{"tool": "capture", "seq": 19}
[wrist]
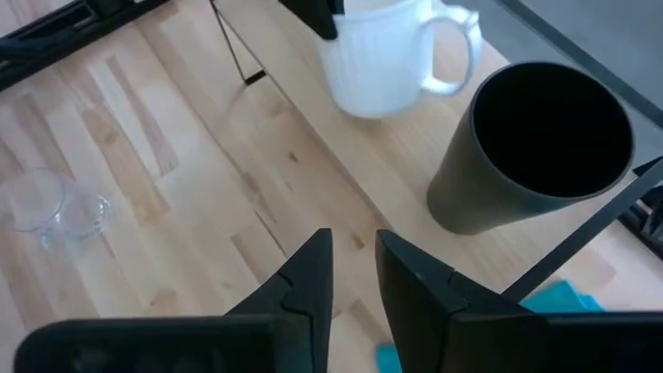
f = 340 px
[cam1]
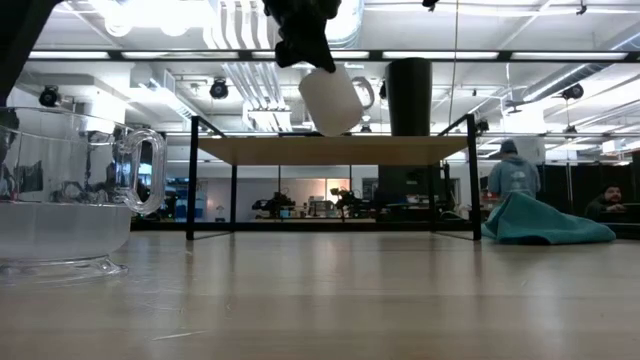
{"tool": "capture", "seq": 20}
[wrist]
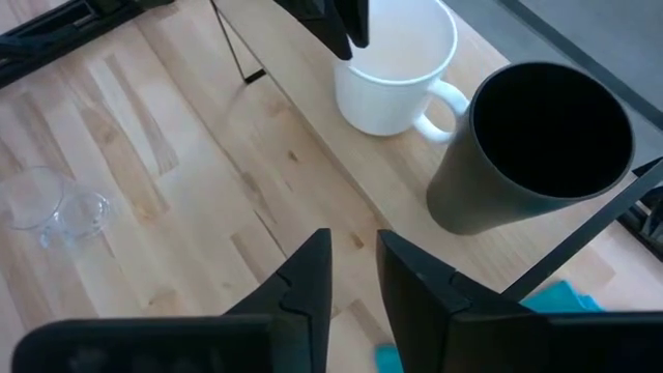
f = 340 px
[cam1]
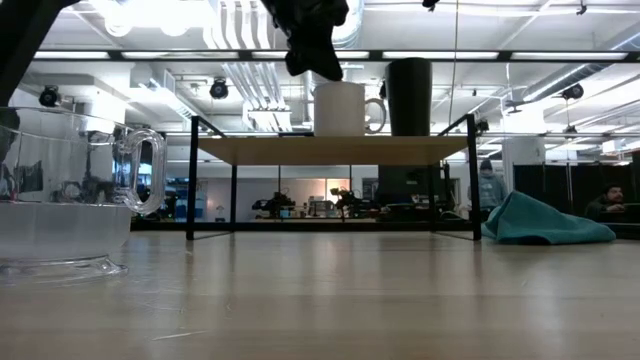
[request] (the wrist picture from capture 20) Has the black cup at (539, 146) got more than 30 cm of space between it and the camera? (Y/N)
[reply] N.
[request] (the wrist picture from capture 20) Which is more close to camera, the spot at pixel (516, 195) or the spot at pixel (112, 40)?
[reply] The spot at pixel (516, 195).
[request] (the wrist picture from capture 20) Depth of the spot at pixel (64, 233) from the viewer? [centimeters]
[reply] 43.9 cm.
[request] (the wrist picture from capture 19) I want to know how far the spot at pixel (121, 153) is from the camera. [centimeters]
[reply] 47.8 cm.
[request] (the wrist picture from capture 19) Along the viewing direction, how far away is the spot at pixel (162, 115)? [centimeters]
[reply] 49.7 cm.
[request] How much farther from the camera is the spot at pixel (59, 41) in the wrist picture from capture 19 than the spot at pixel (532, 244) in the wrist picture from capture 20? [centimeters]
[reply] 25.8 cm.
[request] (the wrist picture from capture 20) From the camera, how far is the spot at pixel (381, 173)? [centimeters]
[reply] 29.5 cm.
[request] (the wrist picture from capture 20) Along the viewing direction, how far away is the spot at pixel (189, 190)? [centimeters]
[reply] 45.4 cm.
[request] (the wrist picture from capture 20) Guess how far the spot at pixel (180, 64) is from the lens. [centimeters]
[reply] 52.5 cm.
